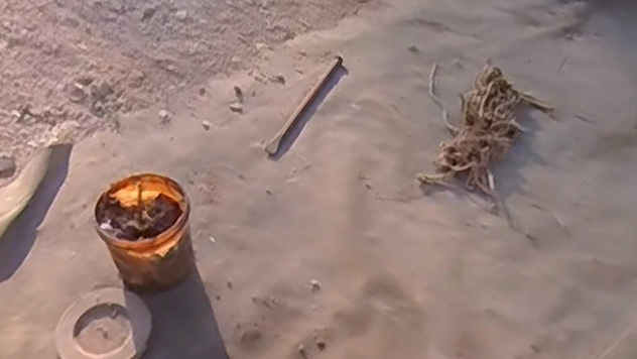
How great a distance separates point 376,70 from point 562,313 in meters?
0.563

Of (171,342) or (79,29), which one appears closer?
(171,342)

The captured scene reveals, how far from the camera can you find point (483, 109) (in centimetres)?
112.0

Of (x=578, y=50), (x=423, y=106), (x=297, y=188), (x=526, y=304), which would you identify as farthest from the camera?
(x=578, y=50)

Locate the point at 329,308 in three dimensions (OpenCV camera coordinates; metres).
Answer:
(0.015, 0.178, 0.893)

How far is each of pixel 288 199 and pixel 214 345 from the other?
26.6 cm

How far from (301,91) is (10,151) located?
0.519 meters

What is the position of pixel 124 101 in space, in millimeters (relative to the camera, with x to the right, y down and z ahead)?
(-357, -144, 1185)

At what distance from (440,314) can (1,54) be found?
1.005 metres

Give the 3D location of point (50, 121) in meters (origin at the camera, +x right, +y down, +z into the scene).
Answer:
(-0.485, -0.105, 1.167)

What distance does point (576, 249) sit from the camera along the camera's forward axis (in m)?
0.960

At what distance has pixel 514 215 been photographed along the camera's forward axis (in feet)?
3.291

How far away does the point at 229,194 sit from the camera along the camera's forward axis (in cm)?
103.8

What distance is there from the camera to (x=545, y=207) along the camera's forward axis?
101.3 cm

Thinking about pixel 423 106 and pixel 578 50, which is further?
pixel 578 50

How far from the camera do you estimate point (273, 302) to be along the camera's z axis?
90.3 cm

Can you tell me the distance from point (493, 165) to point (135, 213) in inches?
22.53

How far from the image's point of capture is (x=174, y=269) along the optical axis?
2.936 ft

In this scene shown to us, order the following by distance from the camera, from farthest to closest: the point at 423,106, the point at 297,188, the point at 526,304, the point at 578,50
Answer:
the point at 578,50 > the point at 423,106 > the point at 297,188 > the point at 526,304

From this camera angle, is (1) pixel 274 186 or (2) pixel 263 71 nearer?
(1) pixel 274 186

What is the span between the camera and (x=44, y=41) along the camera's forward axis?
130.5cm

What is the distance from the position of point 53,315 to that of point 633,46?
1166 mm

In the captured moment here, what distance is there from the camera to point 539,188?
1038 millimetres
